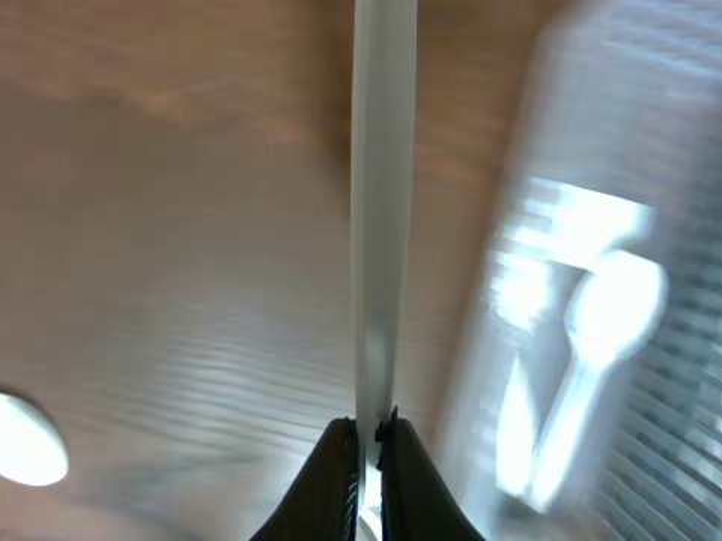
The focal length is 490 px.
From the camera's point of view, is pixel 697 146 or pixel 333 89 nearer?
pixel 333 89

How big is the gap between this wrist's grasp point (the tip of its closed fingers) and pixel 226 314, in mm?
192

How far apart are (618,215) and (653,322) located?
0.07 m

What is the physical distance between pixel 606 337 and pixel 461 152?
143 mm

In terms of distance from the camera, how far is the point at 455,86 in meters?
0.27

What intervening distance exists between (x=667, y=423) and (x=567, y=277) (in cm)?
12.0

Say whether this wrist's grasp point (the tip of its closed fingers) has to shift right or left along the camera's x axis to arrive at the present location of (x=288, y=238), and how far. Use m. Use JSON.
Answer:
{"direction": "left", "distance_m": 0.040}

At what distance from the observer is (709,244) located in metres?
0.29

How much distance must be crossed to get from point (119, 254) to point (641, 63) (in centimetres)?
30.9

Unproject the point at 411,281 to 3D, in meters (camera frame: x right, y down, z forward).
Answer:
(0.029, 0.006, 0.280)

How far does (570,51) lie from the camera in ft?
0.89

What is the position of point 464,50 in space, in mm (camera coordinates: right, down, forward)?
(56, -120, 265)

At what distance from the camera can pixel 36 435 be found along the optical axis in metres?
0.27

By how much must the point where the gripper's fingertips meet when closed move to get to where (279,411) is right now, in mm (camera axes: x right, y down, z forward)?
(-47, 48, 188)

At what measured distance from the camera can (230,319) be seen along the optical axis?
0.27 metres

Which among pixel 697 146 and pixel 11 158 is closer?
pixel 11 158

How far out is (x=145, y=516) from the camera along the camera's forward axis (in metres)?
0.28

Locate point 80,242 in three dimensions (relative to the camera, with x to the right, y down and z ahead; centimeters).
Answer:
(-15.0, -1.5, 26.0)

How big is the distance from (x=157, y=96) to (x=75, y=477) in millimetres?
218

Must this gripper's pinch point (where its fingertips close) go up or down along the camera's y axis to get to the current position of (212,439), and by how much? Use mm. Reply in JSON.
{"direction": "down", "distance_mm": 64}

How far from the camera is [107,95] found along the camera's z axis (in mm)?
251

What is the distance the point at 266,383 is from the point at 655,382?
23.8 cm

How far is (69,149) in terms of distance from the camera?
253 millimetres

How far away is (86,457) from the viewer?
0.907 feet
